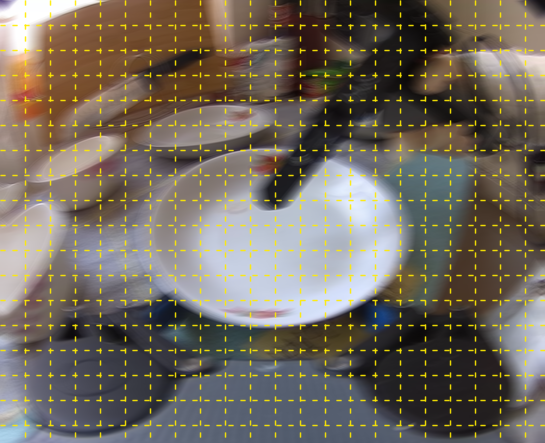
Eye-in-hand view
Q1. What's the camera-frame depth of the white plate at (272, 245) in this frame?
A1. About 178 millimetres

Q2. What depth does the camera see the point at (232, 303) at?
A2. About 136 millimetres

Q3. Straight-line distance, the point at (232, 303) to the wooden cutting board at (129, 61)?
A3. About 422 millimetres

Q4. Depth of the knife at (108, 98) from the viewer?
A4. About 304 millimetres

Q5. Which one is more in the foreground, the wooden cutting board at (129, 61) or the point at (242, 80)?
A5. The wooden cutting board at (129, 61)

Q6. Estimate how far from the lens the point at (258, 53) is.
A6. About 445 millimetres

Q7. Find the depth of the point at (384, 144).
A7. About 345 millimetres

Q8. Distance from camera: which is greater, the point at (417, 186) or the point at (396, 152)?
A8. The point at (417, 186)

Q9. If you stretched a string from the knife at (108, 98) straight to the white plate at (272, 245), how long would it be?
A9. About 362 millimetres

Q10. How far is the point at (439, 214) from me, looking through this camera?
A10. About 217 millimetres

